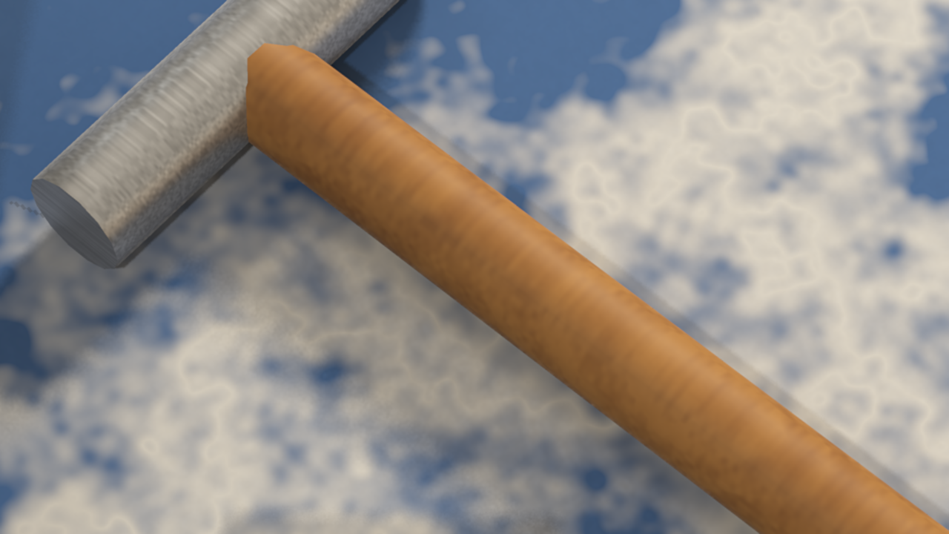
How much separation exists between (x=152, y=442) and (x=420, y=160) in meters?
0.09

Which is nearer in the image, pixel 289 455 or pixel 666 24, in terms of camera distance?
pixel 289 455

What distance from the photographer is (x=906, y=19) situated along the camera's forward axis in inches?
36.72

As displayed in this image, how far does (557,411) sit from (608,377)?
0.94 inches

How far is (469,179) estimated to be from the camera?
884 mm

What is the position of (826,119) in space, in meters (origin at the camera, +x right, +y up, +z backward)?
(0.081, 0.034, -0.919)

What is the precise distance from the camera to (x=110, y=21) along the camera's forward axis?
0.93 metres

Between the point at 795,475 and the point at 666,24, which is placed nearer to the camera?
the point at 795,475

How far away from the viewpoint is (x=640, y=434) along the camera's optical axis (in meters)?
0.86

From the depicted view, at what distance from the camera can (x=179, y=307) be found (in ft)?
2.94

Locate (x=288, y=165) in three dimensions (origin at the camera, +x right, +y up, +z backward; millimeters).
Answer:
(-42, 23, -897)

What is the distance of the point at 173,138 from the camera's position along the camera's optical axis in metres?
0.89

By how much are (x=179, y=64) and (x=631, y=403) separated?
0.428ft

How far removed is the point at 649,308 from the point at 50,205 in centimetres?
13.7

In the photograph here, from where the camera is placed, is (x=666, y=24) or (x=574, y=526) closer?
(x=574, y=526)

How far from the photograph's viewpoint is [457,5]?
93.5 cm

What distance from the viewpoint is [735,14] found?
93.3 cm

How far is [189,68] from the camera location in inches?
35.22

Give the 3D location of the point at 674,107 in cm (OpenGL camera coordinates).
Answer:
(4.6, 3.7, -92.1)

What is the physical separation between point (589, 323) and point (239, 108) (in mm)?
97

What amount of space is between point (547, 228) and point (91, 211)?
0.342 feet
